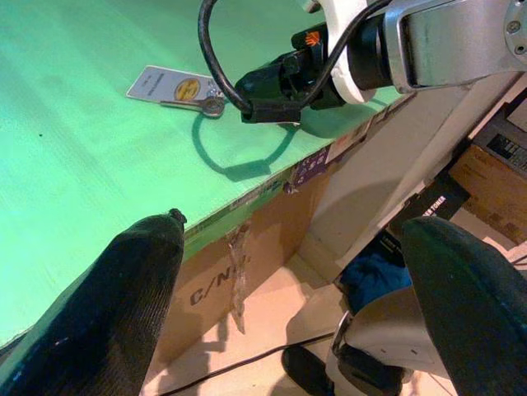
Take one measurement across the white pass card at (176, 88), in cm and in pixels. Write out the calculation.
Physical size ≈ 7.9 cm
Edges: (136, 80), (217, 96)
Size in the image = sqrt((217 - 136)^2 + (96 - 80)^2) = 83 px
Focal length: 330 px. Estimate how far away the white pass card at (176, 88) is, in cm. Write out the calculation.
Depth = focal length * physical size / size in the image = 330 * 7.9 / 83 = 31.4 cm
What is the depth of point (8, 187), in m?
0.23
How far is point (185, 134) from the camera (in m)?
0.28
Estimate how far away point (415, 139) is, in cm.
54.1
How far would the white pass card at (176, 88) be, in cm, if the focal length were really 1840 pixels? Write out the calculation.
Depth = focal length * physical size / size in the image = 1840 * 7.9 / 83 = 175.1 cm
